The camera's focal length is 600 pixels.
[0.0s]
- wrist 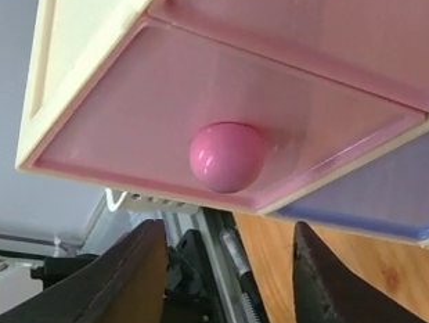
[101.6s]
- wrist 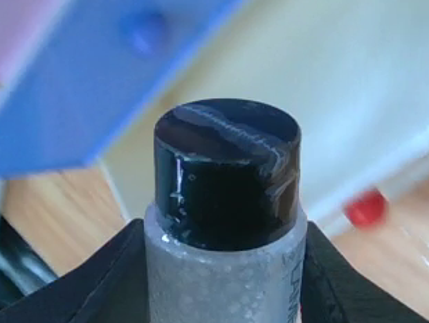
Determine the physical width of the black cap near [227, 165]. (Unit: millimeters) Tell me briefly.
28mm wide.
